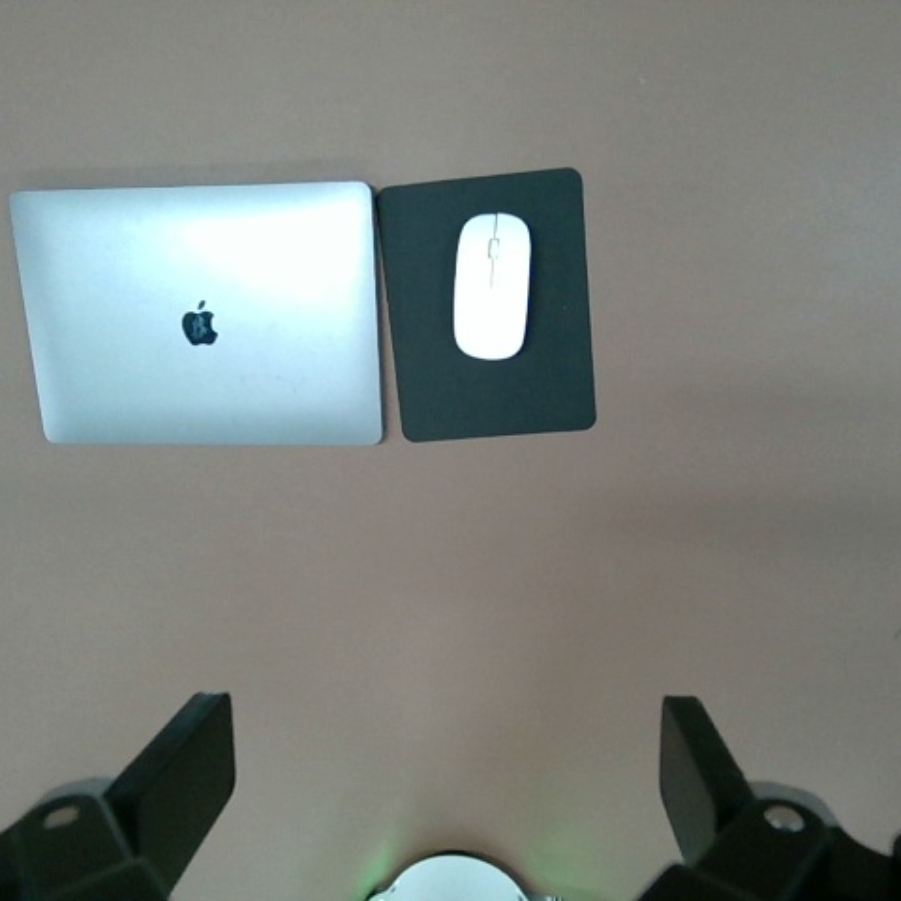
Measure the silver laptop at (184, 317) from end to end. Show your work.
Actual size ≈ 30.5 cm
Endpoints: (28, 322), (377, 312)
Size in the image = √((377 − 28)² + (322 − 312)²) = 349 px
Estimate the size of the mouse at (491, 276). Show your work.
Actual size ≈ 11.4 cm
Endpoints: (488, 359), (495, 213)
Size in the image = √((495 − 488)² + (359 − 213)²) = 146 px
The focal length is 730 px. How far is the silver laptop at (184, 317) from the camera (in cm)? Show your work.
Distance = focal length × actual size / size in the image = 730 × 30.5 / 349 = 63.8 cm
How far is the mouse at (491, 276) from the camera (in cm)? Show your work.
Distance = focal length × actual size / size in the image = 730 × 11.4 / 146 = 57.0 cm
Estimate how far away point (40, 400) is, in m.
0.634
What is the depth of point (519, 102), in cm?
55.8
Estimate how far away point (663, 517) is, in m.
0.623
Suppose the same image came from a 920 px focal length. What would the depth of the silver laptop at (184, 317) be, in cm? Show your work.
Distance = focal length × actual size / size in the image = 920 × 30.5 / 349 = 80.4 cm
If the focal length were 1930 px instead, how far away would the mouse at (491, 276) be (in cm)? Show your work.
Distance = focal length × actual size / size in the image = 1930 × 11.4 / 146 = 150.7 cm
